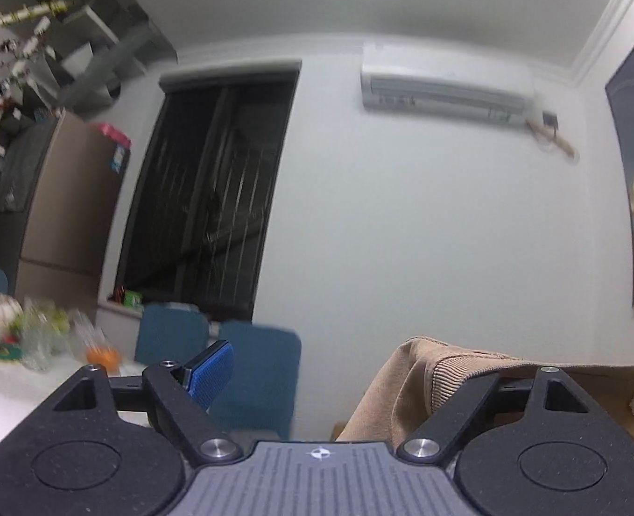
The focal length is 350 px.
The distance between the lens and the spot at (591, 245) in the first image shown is 1.23 m.
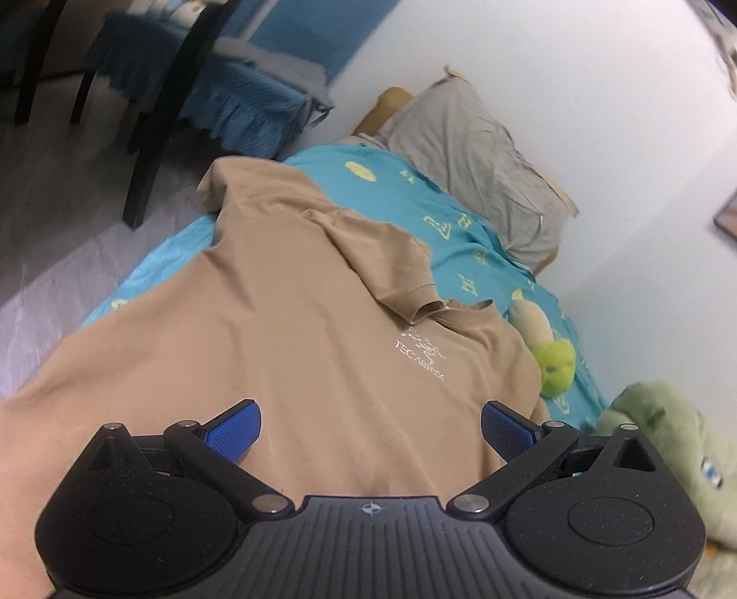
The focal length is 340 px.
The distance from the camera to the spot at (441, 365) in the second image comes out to 0.36 m.
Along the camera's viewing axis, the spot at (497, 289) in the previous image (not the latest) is 1.31 m out.
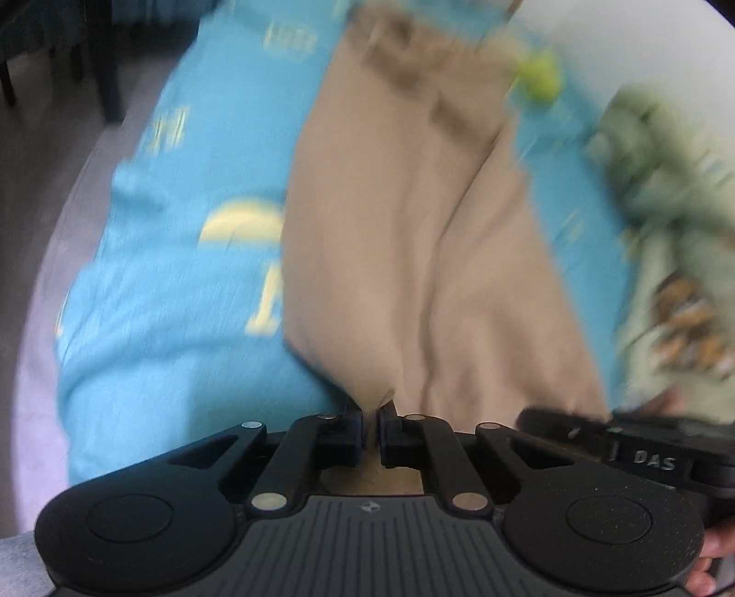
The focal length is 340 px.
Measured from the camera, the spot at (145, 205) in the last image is 0.21 m away.
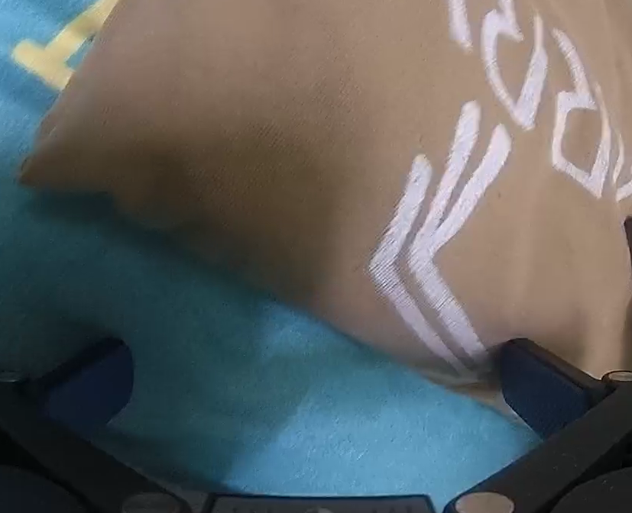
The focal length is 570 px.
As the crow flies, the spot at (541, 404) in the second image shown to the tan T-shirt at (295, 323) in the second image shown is 0.36 m.
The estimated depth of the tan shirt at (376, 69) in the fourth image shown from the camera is 0.12 m.
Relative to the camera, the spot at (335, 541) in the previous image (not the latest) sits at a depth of 0.05 m.
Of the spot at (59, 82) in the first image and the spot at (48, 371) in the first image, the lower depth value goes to the spot at (48, 371) in the first image.
